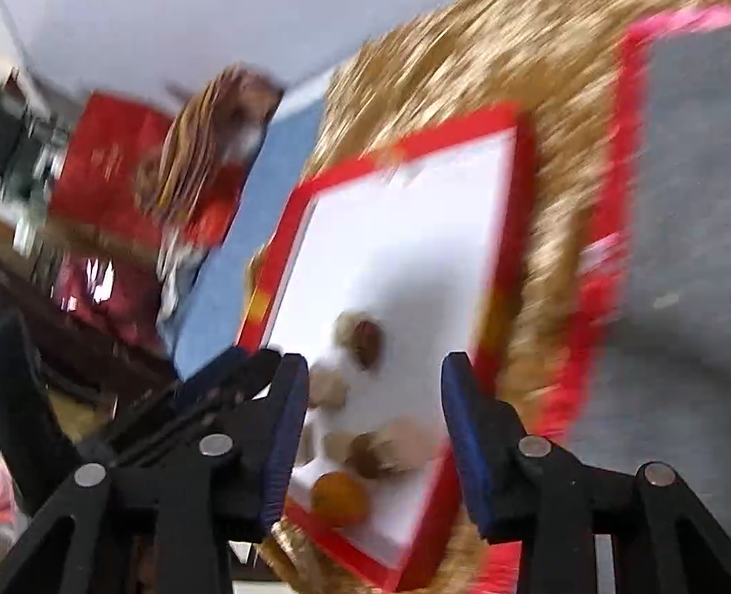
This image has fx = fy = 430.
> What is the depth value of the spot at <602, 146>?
About 17.5 centimetres.
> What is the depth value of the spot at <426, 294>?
About 24.8 centimetres.
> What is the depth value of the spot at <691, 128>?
About 13.5 centimetres.
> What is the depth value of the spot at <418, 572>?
About 16.2 centimetres.
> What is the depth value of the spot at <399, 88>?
About 34.6 centimetres.
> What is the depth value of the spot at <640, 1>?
About 16.7 centimetres.
